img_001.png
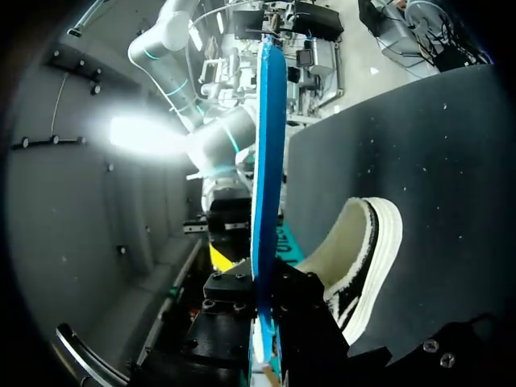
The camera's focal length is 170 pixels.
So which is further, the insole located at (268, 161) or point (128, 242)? point (128, 242)
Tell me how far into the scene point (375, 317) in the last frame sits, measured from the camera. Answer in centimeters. 15
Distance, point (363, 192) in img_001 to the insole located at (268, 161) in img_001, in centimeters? 22
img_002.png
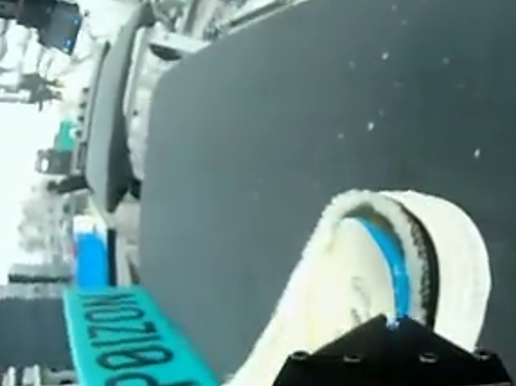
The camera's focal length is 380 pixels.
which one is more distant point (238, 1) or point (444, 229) point (238, 1)
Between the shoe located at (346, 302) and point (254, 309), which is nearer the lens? shoe located at (346, 302)
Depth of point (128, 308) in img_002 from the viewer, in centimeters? 57
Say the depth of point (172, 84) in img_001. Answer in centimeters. 41
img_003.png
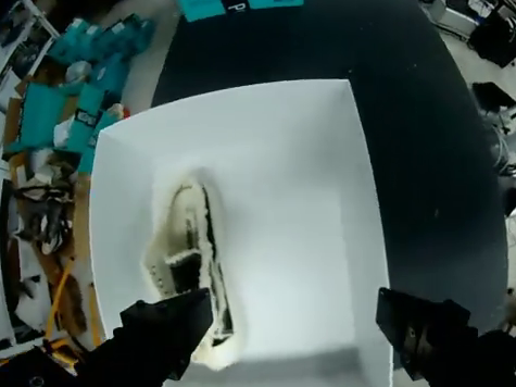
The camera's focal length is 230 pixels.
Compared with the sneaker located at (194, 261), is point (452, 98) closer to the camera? no
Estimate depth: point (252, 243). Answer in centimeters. 31
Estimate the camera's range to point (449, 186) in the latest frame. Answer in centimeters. 30
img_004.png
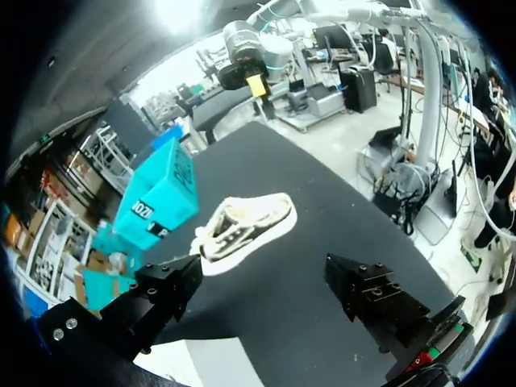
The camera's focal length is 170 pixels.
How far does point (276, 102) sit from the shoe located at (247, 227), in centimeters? 302
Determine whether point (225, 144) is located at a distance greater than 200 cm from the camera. no
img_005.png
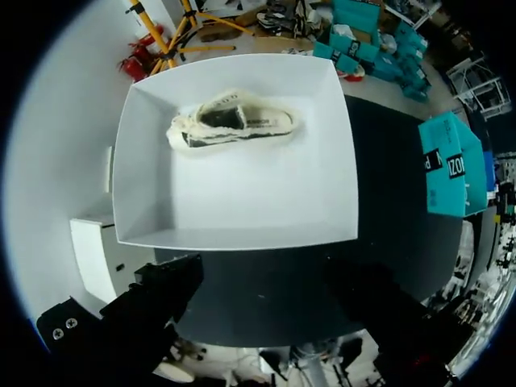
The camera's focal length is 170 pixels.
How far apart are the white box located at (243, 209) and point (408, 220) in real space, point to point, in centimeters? 45
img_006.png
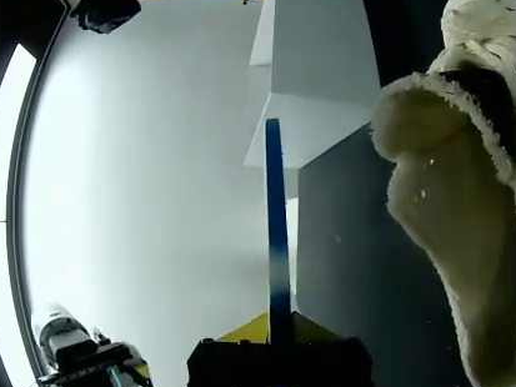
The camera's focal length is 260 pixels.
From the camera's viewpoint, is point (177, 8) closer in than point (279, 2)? no
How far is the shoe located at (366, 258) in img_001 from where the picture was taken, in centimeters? 14
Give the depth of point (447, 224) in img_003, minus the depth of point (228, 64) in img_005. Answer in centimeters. 8
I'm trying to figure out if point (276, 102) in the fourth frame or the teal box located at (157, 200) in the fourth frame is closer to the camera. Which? teal box located at (157, 200) in the fourth frame
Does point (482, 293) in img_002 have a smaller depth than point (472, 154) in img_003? yes
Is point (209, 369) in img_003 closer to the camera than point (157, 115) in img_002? yes
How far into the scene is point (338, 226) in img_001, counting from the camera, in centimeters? 19
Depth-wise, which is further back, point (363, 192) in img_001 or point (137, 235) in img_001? point (137, 235) in img_001
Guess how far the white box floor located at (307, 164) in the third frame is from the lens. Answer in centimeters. 33
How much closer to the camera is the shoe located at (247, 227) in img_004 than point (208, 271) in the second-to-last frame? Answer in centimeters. 5
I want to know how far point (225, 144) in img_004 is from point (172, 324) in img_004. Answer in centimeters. 72
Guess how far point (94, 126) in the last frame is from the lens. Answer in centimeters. 140
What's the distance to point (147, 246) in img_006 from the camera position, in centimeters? 141
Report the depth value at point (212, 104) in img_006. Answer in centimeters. 148
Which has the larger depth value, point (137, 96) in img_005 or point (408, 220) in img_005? point (408, 220) in img_005
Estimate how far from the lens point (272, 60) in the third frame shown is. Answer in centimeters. 38
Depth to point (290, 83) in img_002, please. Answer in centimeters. 29
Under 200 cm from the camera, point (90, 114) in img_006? yes
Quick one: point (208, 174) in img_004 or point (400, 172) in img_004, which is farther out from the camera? point (400, 172) in img_004
